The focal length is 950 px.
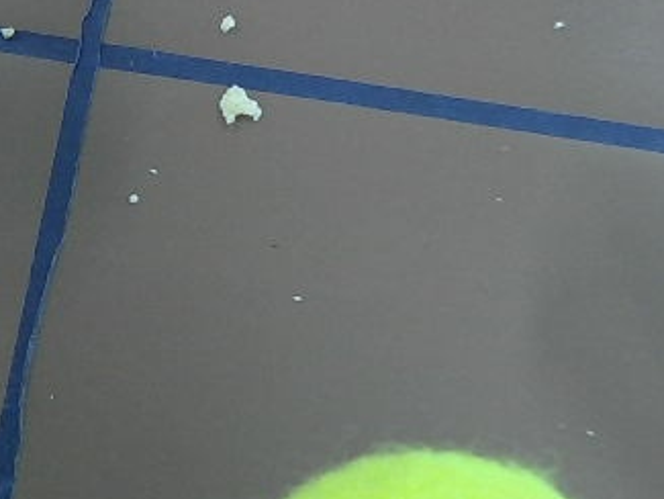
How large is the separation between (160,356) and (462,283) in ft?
0.385

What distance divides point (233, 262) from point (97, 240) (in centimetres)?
5.2

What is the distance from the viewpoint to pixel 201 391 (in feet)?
1.178

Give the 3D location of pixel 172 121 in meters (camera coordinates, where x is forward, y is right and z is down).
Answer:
(0.367, -0.062, -0.050)

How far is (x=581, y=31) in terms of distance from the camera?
38.2 cm

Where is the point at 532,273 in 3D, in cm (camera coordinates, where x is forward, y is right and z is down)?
(37.1, 7.8, 0.9)

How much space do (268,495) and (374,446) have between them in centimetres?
4.2

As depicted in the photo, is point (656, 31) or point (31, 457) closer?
point (31, 457)

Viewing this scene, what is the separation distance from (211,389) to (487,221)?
123 mm

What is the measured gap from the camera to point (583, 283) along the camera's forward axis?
1.221 ft

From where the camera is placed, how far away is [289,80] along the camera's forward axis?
37.2cm

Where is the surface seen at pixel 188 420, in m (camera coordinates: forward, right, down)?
(0.358, -0.052, 0.062)

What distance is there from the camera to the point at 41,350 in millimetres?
357

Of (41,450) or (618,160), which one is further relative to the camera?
(618,160)

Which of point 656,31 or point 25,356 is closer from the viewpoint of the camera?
point 25,356

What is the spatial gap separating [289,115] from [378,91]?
0.037m

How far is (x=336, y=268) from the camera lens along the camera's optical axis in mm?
366

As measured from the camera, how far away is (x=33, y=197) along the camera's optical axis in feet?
1.185

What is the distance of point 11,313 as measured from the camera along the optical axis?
1.170 feet

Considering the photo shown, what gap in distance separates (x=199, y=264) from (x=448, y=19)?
140mm

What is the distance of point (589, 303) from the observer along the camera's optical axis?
1.219 ft
